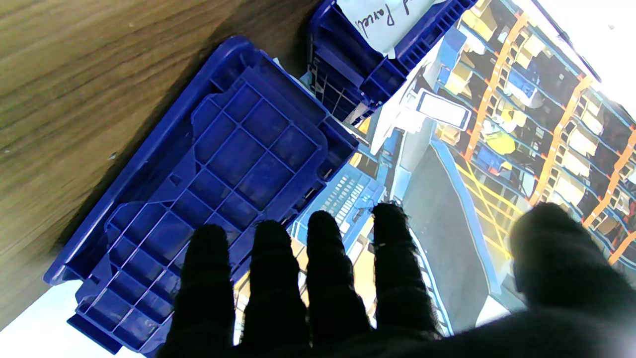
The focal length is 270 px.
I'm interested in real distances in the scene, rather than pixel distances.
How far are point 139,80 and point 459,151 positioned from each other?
658 millimetres

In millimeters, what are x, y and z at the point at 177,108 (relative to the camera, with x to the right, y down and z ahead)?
(-113, -52, 211)

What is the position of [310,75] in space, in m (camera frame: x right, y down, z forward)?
(-0.017, -0.147, 0.398)

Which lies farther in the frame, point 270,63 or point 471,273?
point 471,273

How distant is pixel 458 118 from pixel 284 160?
633 mm

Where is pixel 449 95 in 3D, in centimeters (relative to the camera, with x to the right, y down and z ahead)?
(33.6, -21.4, 71.7)

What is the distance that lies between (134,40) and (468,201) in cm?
64.6

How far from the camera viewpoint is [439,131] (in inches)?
26.02

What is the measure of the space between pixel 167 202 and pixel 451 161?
0.603 m

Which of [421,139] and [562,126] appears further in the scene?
[562,126]

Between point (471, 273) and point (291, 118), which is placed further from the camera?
point (471, 273)

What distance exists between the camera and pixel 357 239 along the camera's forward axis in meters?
0.500

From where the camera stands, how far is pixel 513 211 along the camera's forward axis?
638 mm

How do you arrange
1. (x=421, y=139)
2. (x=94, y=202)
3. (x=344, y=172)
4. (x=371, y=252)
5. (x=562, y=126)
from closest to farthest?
(x=94, y=202)
(x=371, y=252)
(x=344, y=172)
(x=421, y=139)
(x=562, y=126)

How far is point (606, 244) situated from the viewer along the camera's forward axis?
27.45 inches

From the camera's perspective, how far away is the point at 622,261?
0.696 meters

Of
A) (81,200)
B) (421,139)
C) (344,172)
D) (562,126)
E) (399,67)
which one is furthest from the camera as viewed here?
(562,126)

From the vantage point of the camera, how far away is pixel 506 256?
588mm

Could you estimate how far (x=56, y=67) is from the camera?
0.128 metres

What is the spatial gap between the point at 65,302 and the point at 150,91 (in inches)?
12.41

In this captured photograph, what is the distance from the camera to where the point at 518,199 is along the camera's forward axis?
2.154 ft

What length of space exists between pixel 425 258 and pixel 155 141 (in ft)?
1.624

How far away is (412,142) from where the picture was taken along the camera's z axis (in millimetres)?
622
